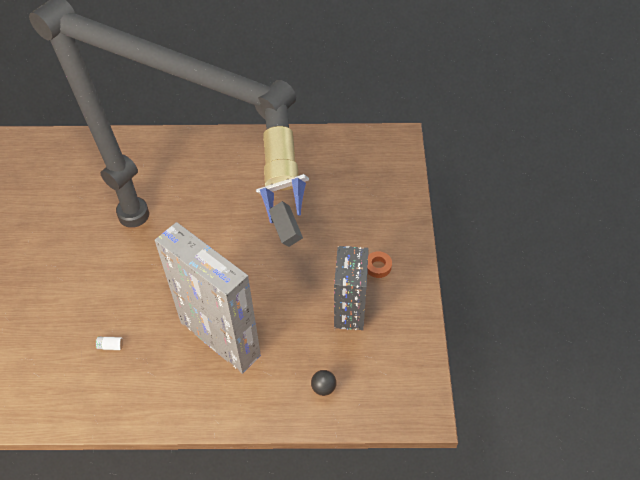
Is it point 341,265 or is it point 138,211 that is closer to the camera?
point 341,265

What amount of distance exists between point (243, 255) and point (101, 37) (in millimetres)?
583

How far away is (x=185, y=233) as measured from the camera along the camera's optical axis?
1.38m

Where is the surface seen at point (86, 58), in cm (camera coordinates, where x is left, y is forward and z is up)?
(108.2, 347.0, 84.1)

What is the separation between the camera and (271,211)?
1363mm

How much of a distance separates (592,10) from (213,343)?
2.92 metres

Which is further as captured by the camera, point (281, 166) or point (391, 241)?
point (391, 241)

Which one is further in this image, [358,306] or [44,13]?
[358,306]

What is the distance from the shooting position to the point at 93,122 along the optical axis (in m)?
1.53

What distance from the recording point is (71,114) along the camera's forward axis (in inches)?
127.93

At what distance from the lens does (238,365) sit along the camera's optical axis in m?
1.52

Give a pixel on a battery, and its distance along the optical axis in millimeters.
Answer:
[109,343], 1559 millimeters

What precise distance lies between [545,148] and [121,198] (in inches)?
78.04

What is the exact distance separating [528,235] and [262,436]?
5.534 ft

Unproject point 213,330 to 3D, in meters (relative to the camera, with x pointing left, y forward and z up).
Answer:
(0.211, 1.483, -0.179)

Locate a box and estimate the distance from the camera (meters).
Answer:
[350, 287], 1.468 meters

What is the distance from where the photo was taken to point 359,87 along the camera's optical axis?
333.0 centimetres

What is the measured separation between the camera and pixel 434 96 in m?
3.29

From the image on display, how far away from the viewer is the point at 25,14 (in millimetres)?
3673
